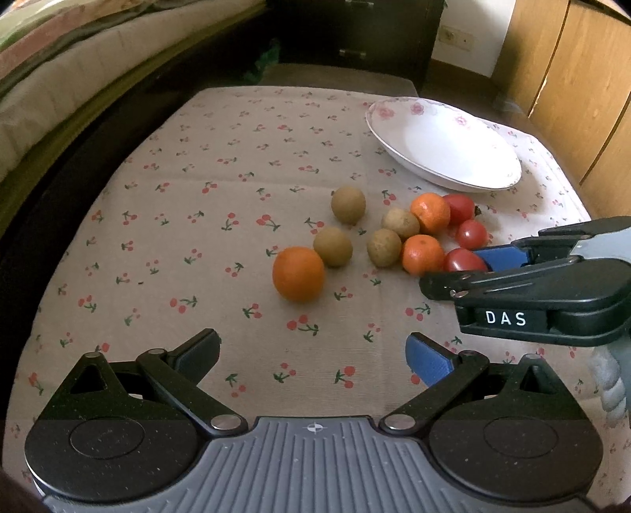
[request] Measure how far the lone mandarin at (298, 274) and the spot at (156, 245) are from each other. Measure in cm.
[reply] My estimate is 12.1 centimeters.
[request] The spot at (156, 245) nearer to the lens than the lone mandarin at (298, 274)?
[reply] No
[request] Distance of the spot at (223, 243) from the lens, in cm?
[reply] The depth is 21.7 centimeters.
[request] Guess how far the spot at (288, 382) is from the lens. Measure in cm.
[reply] About 16.5 centimeters from the camera.
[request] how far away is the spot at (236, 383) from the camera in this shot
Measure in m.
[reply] Close to 0.161 meters.
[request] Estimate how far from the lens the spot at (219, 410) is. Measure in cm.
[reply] 6.5 centimeters from the camera.
